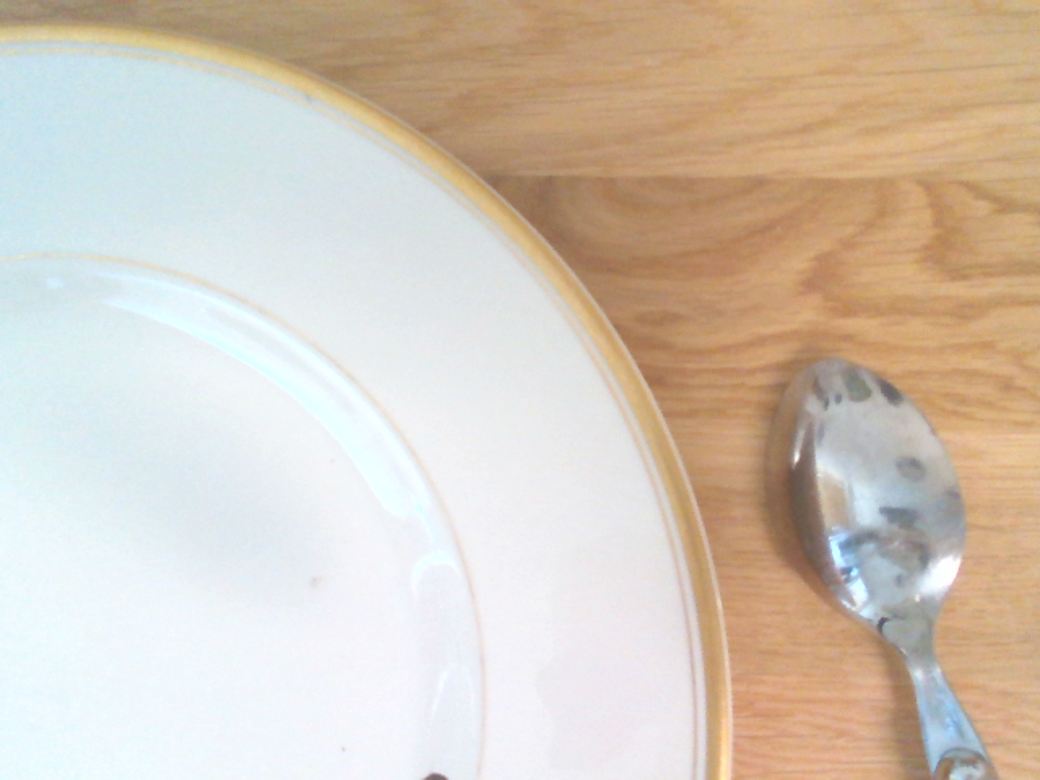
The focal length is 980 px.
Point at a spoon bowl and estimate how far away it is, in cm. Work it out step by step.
Location: (870, 496)
Endpoints: (832, 593), (962, 553)
Size in the image = √((962 - 832)² + (593 - 553)²) = 136 px
Physical size ≈ 2.4 cm
Depth = focal length · physical size / size in the image = 980 · 2.4 / 136 = 17.3 cm
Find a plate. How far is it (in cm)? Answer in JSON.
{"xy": [537, 488], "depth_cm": 17.8}
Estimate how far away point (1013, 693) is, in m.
0.19
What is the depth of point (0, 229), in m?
0.19
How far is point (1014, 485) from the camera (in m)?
0.20
